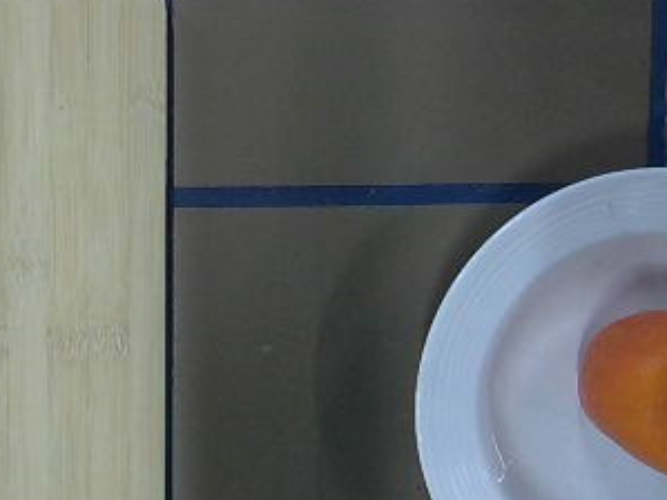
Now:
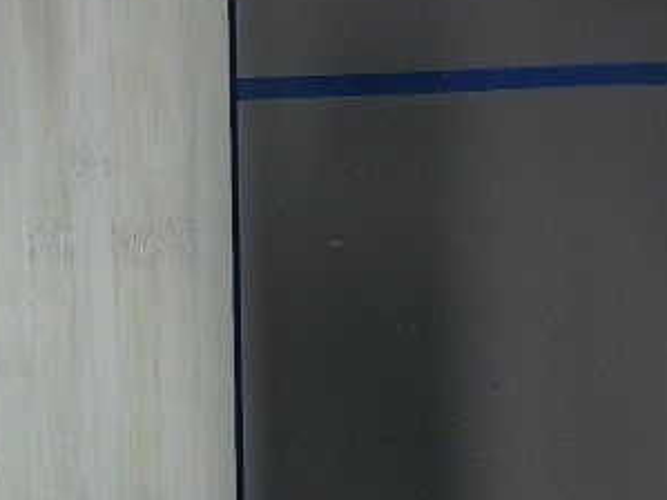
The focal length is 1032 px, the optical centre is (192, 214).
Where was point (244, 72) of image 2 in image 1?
[180, 181]
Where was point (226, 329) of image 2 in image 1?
[157, 431]
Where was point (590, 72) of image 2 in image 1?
[509, 190]
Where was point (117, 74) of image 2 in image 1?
[57, 181]
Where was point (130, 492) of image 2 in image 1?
out of view
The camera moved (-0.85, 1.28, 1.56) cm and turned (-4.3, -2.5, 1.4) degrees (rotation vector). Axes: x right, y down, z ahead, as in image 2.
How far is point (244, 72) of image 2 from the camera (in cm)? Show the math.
Same point in image 1: (180, 181)
Lens distortion: small
With the camera's turn undone = (180, 181) rotated by (4.3, 2.5, -1.4) degrees = (223, 103)
Parallax in y = 103 - 72 = 31 px
Pixels from centre = 103 - 214 = -111 px
Depth = (focal length * move down - pixels from centre * move ahead) / parallax = (1032 * 1.28 - (-111) * 1.56) / 31 = (1320.96 - (-173.16)) / 31 = 1494.12 / 31 = 48.2 cm
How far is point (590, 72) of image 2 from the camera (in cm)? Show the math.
Same point in image 1: (509, 190)
Lens distortion: small
With the camera's turn undone = (509, 190) rotated by (4.3, 2.5, -1.4) degrees = (559, 103)
Parallax in x = 559 - 590 = -31 px
Pixels from centre = 559 - 192 = 367 px
Depth = (focal length * move right - pixels from centre * move ahead) / parallax = (1032 * (-0.85) - 367 * 1.56) / (-31) = (-877.2 - 572.52) / (-31) = -1449.72 / (-31) = 46.8 cm
